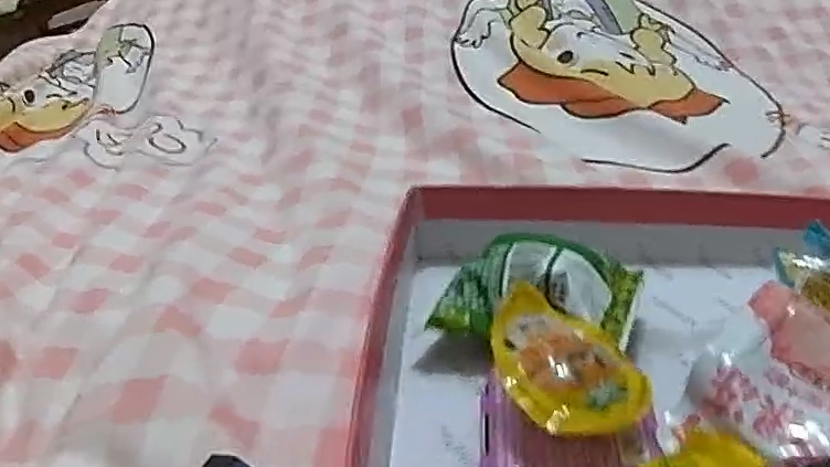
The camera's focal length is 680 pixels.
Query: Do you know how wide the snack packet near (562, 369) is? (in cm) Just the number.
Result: 4.5
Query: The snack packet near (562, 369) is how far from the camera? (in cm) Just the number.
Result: 16.9
